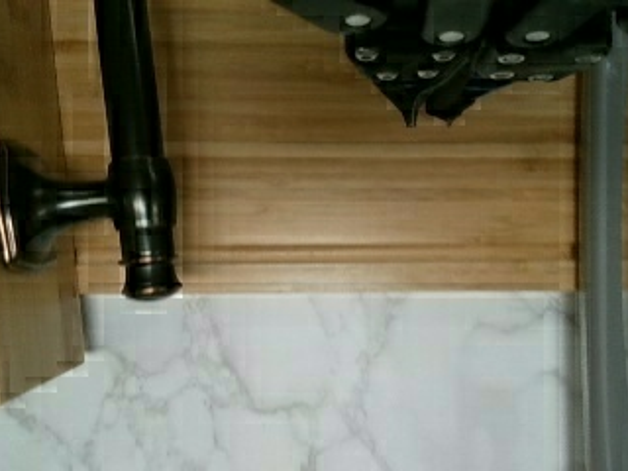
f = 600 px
<question>From where this photo was taken, how far away is the spot at [199, 358]?</question>
<answer>33.6 centimetres</answer>
<question>Looking at this photo, what's the depth of the bamboo cutting board at [356, 197]?</question>
<answer>32.4 centimetres</answer>
<question>By how much does the camera's distance to the spot at [32, 428] exceed its distance to the spot at [28, 263]?</question>
<answer>8.4 centimetres</answer>
<question>Say the depth of the spot at [334, 205].</question>
<answer>32.3 centimetres</answer>
<question>Let me know the depth of the spot at [209, 26].</question>
<answer>32.4 centimetres</answer>
